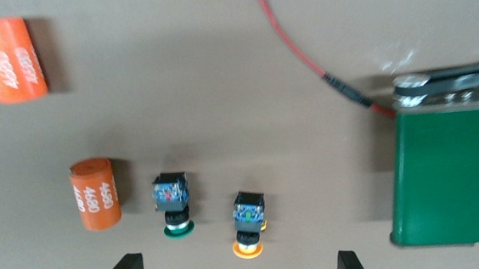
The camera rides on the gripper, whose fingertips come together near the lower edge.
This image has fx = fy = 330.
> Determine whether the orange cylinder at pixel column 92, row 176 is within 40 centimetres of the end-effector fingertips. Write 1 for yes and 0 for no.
1
